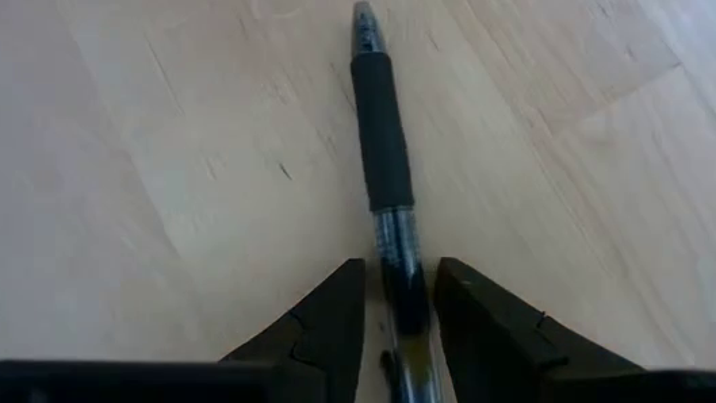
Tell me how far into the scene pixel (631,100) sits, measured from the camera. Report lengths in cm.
9.3 centimetres

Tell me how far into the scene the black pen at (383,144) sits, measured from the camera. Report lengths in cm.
9.0 centimetres

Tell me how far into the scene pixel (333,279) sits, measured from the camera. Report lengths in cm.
8.7 centimetres

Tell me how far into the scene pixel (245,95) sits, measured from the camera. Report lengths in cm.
9.4 centimetres

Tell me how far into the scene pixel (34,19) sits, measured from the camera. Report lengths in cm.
9.6 centimetres

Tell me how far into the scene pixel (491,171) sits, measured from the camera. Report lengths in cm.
9.2 centimetres

